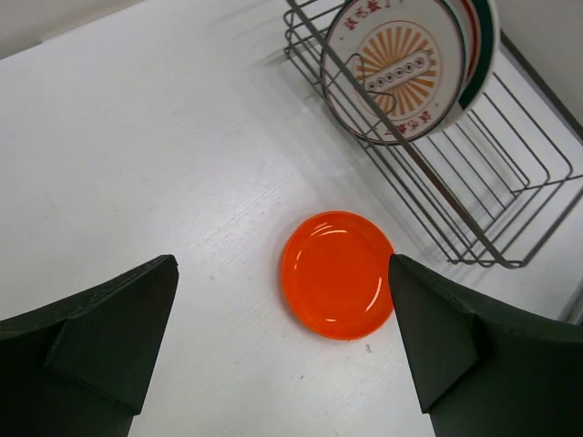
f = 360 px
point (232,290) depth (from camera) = 0.390 m
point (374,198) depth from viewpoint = 0.473 m
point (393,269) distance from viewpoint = 0.143 m
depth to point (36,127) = 0.375 m
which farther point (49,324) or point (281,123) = point (281,123)
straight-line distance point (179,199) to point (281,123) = 0.165 m
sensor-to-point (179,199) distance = 0.399 m
